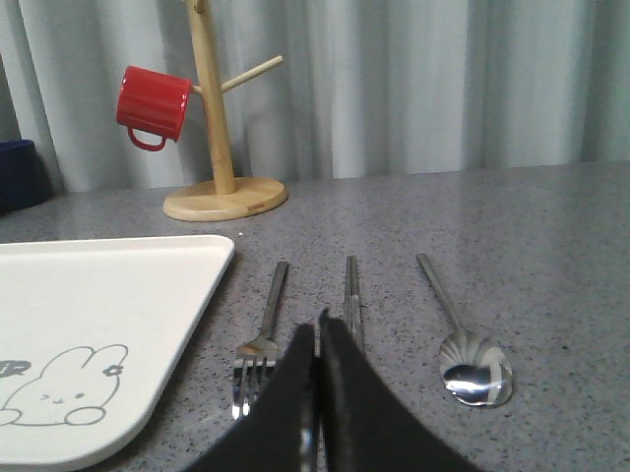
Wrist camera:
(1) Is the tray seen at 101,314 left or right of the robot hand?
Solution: Left.
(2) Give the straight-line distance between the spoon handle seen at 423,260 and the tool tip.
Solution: 30.1 centimeters.
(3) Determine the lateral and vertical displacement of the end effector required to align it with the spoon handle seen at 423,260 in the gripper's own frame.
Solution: Right: 8.8 centimeters; down: 9.8 centimeters.
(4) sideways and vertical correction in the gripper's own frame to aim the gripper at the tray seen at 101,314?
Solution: Left: 15.7 centimeters; down: 11.4 centimeters.
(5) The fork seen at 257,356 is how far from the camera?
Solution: 27.0 centimeters.
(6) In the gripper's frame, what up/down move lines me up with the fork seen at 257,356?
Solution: Down: 9.2 centimeters.
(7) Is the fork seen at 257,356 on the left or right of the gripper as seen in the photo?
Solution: Left.
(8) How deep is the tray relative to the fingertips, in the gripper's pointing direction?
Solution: 20.9 centimeters.
